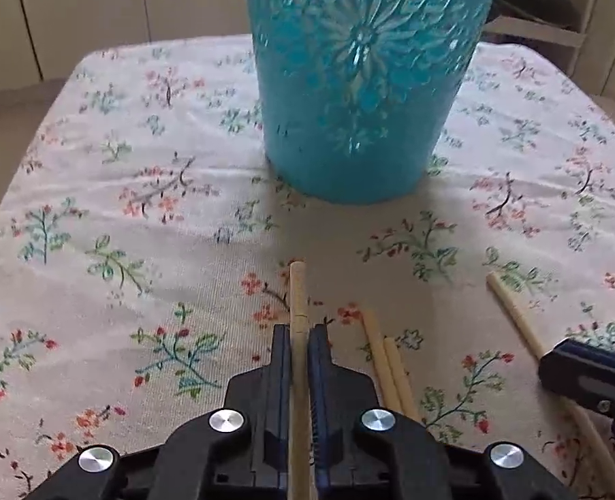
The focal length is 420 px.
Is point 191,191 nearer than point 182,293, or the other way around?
point 182,293

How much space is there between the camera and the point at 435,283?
0.642 feet

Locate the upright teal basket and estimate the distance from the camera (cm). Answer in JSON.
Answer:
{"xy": [364, 62], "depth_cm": 15.7}

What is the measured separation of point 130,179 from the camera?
228 millimetres

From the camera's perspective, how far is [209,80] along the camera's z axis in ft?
0.998

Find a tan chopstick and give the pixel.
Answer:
(297, 293)

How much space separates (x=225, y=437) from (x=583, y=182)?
0.295 metres

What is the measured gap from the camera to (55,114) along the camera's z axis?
26.8 centimetres

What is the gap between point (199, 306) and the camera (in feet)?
0.591

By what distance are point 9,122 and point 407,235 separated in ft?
4.209

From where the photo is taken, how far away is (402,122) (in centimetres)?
18.6

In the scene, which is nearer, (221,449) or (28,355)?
(221,449)

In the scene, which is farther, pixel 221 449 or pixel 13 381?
pixel 13 381

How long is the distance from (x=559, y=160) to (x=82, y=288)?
0.322 meters

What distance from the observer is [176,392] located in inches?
6.03

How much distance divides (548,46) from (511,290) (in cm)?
107.1

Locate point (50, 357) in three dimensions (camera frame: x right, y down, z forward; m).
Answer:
(-0.111, 0.048, 0.154)

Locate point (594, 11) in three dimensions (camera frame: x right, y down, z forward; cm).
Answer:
(72.6, -58.1, 73.7)

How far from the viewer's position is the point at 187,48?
1.115 ft
